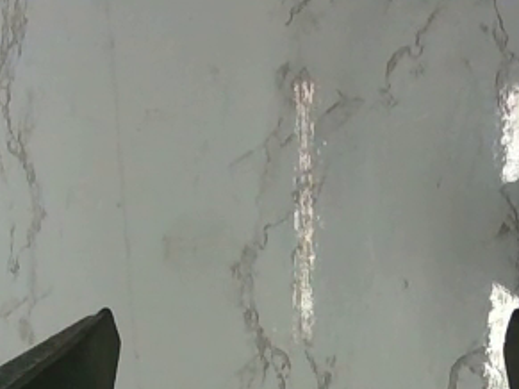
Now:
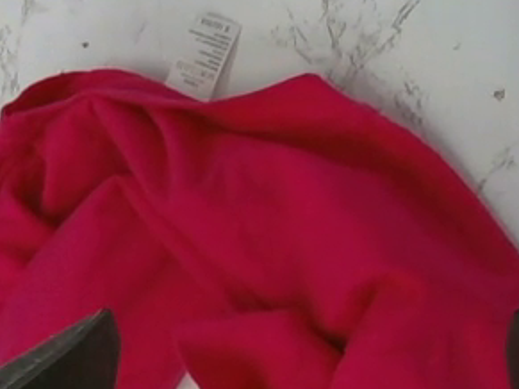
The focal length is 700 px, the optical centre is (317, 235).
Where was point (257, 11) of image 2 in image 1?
out of view
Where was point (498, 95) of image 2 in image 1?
out of view
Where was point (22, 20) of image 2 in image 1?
out of view
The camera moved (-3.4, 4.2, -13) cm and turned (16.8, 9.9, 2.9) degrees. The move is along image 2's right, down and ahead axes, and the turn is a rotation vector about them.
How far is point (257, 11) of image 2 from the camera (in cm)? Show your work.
In image 1: out of view, so can't triangulate
Depth by eye: about 33.8 cm
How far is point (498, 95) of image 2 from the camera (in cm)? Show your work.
In image 1: out of view, so can't triangulate
Depth by eye: about 28.5 cm
